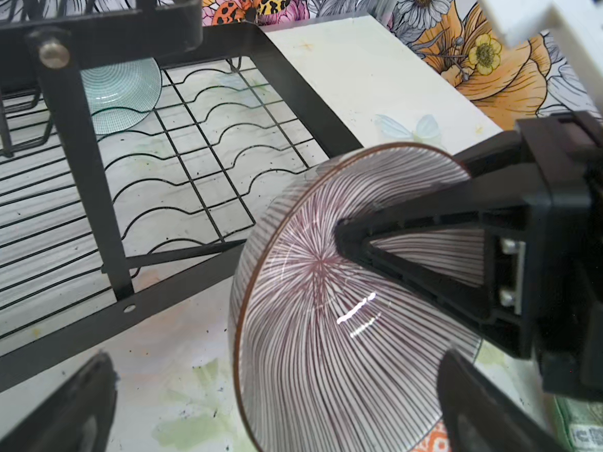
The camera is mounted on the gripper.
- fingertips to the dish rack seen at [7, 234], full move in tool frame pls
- left: 23.7 centimetres, then down: 9.3 centimetres, then forward: 19.6 centimetres
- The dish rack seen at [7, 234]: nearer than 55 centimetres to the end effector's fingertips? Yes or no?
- yes
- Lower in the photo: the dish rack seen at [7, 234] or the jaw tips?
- the jaw tips
